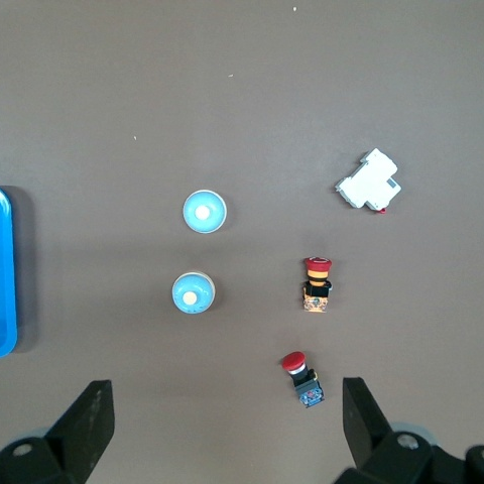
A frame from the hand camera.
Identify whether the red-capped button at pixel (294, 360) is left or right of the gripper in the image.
To reach the red-capped button at pixel (294, 360), the hand has to go right.
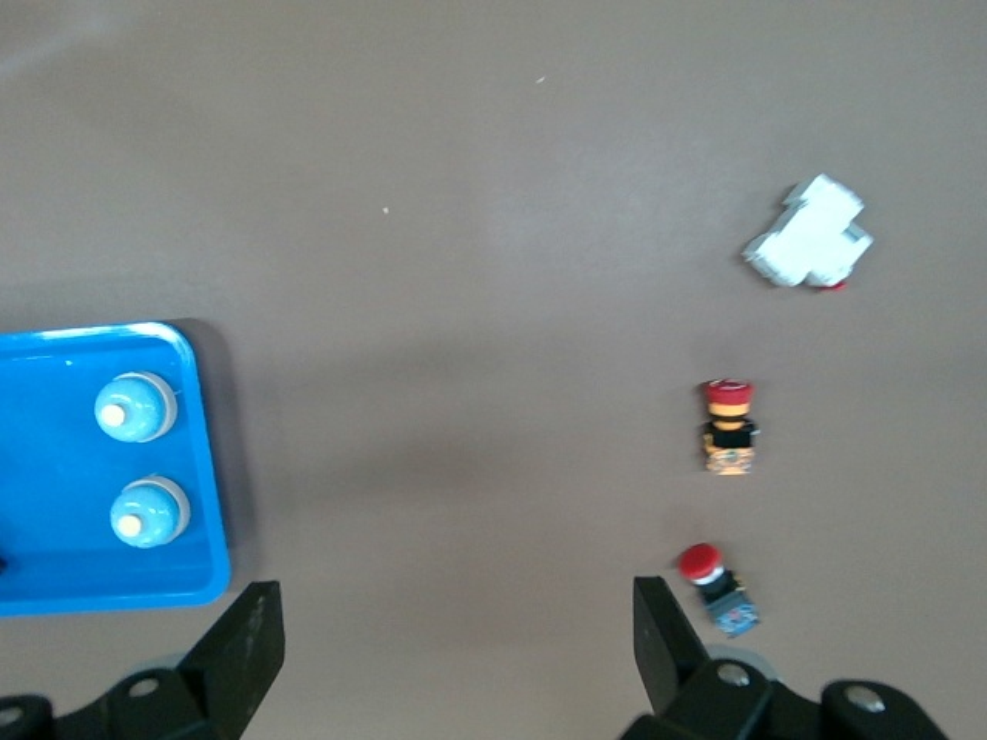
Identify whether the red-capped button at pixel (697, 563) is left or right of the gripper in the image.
To reach the red-capped button at pixel (697, 563), the hand has to go right.
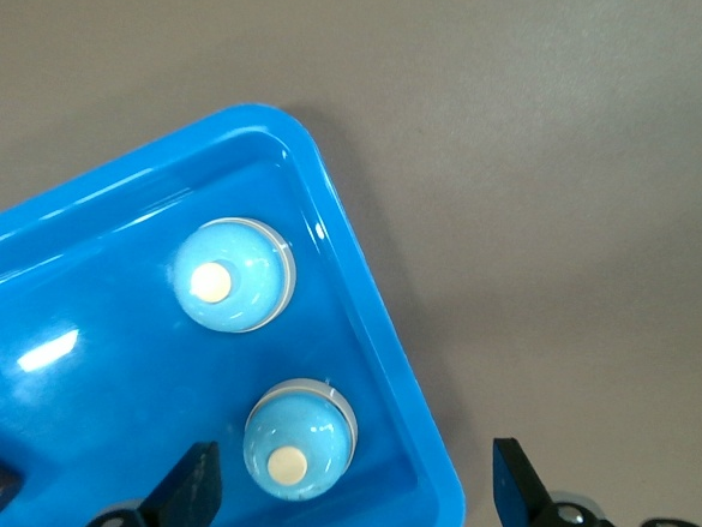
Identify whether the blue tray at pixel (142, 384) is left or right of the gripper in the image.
To reach the blue tray, the hand has to go left.
